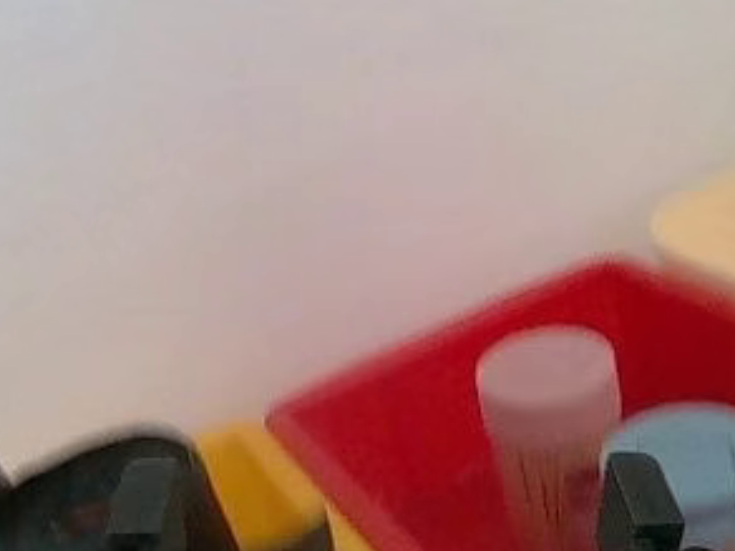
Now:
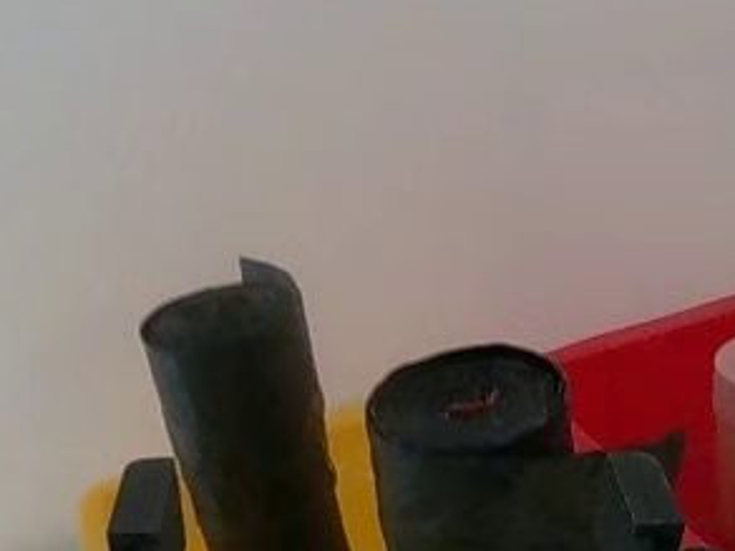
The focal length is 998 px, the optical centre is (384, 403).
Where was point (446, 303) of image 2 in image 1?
[216, 340]
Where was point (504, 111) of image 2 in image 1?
[241, 131]
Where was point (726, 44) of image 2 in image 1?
[469, 31]
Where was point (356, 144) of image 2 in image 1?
[80, 186]
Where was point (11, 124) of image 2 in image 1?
out of view
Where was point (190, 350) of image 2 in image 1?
out of view
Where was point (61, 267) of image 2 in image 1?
out of view
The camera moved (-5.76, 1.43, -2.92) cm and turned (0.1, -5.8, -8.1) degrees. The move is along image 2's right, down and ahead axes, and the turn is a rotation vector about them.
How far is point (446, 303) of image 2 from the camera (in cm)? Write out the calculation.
Match in image 1: (216, 340)
Lens distortion: small
With the camera's turn undone = (216, 340) rotated by (-0.1, 5.8, 8.1) degrees = (328, 327)
Shift in x = 328 - 446 = -118 px
Pixels from centre = 328 - 384 = -56 px
Depth = (focal length * move right - pixels from centre * move ahead) / shift = (998 * (-5.76) - (-56) * (-2.92)) / (-118) = (-5748.48 - 163.52) / (-118) = -5912 / (-118) = 50.1 cm
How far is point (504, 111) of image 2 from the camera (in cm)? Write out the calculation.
Match in image 1: (241, 131)
Lens distortion: small
With the camera's turn undone = (241, 131) rotated by (-0.1, 5.8, 8.1) degrees = (382, 125)
Shift in x = 382 - 504 = -122 px
Pixels from centre = 382 - 384 = -2 px
Depth = (focal length * move right - pixels from centre * move ahead) / shift = (998 * (-5.76) - (-2) * (-2.92)) / (-122) = (-5748.48 - 5.84) / (-122) = -5754.32 / (-122) = 47.2 cm
